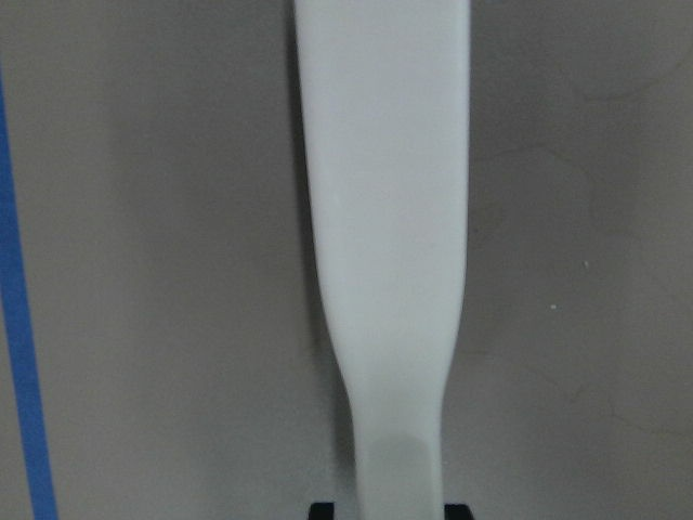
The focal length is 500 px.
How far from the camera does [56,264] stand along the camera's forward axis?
180mm

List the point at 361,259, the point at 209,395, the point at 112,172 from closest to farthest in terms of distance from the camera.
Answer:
the point at 361,259, the point at 112,172, the point at 209,395

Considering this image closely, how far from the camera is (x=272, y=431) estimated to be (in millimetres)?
198

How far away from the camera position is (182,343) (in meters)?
0.188

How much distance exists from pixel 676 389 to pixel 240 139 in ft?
0.618

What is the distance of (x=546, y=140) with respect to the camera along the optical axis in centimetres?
16.9

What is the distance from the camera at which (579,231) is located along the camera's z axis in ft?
0.582

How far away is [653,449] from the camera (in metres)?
0.199

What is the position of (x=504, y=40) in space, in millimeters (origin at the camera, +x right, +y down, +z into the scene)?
(50, -70, 161)

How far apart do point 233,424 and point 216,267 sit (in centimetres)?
6.4

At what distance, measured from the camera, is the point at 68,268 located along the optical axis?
0.181 m

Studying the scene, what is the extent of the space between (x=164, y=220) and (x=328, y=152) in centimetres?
7.1

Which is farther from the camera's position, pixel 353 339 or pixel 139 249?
pixel 139 249

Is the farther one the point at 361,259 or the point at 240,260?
the point at 240,260

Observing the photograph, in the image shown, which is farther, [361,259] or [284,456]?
[284,456]

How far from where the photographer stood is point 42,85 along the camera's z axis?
16.5 cm

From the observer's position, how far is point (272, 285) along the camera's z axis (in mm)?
183

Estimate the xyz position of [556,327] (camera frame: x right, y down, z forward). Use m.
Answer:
(0.078, 0.026, 0.187)

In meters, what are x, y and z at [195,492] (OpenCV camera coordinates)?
(-0.062, 0.096, 0.204)

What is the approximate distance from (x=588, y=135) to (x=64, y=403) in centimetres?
21.7

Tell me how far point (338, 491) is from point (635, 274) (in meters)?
0.142

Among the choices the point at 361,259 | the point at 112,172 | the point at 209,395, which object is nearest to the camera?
the point at 361,259

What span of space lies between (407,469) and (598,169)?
0.391ft
